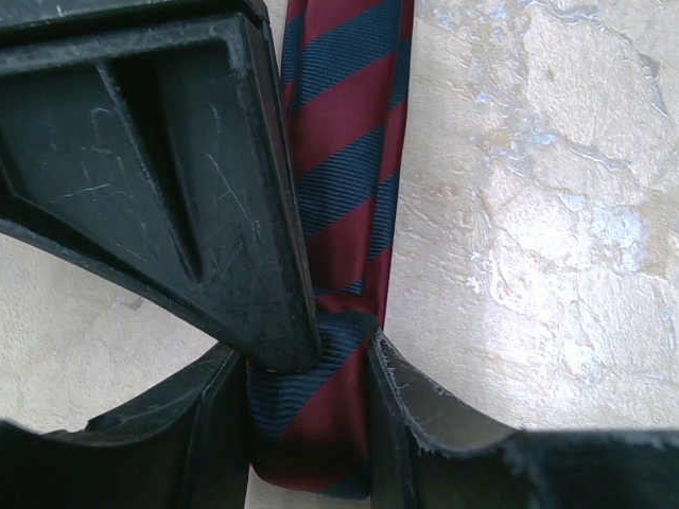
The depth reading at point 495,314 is 154 millimeters.
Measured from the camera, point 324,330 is 125 millimeters away.
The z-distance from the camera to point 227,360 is 107 millimeters.
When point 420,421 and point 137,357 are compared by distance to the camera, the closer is point 420,421.
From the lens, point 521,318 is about 153 millimeters away.
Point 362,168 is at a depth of 158 millimeters.
